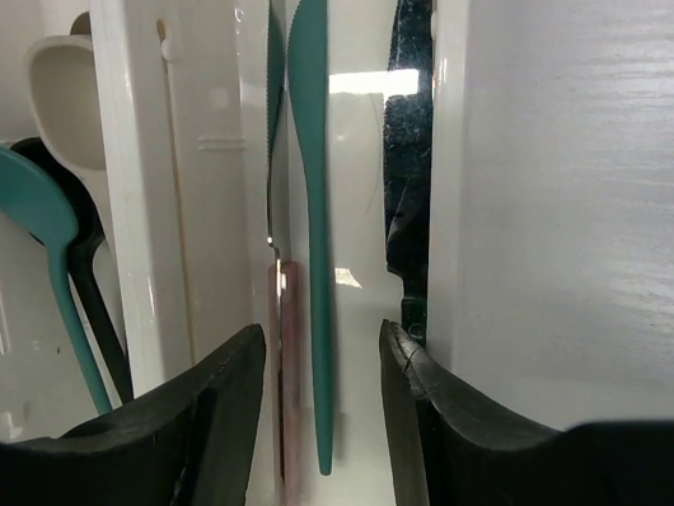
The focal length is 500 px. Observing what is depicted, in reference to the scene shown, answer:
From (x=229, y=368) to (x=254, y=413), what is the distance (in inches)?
1.13

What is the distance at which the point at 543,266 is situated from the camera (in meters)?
0.17

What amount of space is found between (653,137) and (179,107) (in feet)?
0.48

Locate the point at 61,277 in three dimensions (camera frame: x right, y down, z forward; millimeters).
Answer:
(-113, 10, 205)

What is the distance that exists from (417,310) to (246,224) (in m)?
0.07

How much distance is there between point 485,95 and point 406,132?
28 millimetres

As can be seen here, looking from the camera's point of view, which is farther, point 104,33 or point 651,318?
point 651,318

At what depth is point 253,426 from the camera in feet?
0.40

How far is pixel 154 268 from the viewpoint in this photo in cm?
15.2

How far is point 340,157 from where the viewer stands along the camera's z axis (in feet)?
0.60

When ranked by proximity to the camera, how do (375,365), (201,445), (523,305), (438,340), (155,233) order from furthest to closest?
(375,365) → (523,305) → (155,233) → (438,340) → (201,445)

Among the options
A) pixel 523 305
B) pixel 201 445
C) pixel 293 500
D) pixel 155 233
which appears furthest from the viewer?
pixel 293 500

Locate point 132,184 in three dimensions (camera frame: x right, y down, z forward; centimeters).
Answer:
(-5.9, -2.0, 14.6)

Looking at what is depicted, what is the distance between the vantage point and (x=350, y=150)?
0.598ft

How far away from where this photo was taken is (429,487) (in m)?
0.07

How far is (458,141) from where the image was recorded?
0.11 m

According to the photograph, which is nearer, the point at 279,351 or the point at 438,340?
the point at 438,340

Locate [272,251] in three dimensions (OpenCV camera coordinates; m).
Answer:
(-0.025, -0.001, 0.199)

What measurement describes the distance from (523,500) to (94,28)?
154 millimetres

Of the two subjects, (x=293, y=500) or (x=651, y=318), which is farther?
(x=293, y=500)

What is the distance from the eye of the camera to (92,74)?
16.7 centimetres

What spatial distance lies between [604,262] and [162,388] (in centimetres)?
14.0

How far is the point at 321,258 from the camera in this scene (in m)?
0.19
